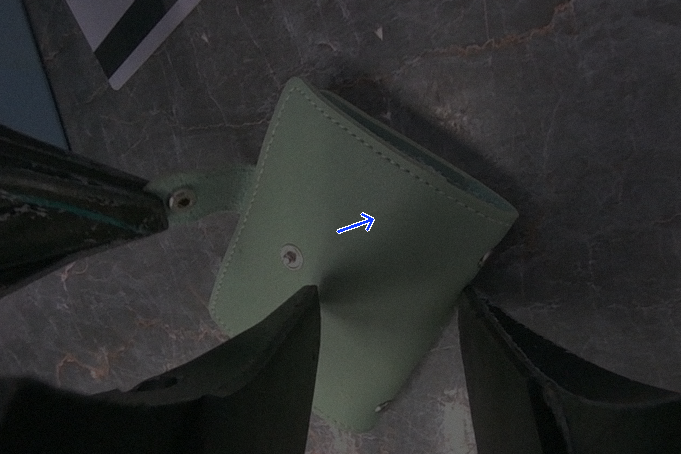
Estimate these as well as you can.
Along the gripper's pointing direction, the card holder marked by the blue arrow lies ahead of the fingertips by 0.3 inches.
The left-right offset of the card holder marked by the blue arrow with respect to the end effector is 0.2 inches left.
